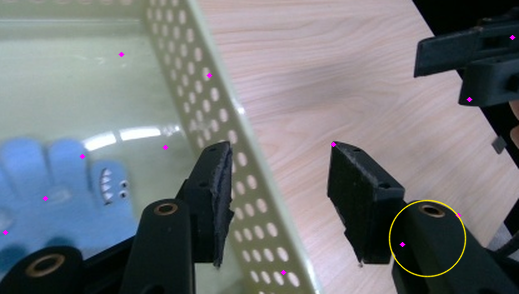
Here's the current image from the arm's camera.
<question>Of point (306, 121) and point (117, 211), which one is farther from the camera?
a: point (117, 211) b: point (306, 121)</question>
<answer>b</answer>
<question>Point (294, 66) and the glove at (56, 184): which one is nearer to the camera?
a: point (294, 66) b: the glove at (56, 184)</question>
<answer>b</answer>
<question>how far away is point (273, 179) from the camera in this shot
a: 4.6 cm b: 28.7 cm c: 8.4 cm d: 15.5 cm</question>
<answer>d</answer>
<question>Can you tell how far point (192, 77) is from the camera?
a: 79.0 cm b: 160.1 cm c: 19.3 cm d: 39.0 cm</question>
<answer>c</answer>
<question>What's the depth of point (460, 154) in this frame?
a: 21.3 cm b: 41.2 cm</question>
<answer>b</answer>
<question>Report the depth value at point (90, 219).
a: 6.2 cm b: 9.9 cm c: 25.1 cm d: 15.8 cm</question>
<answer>d</answer>
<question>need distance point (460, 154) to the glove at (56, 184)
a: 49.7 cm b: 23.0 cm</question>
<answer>a</answer>
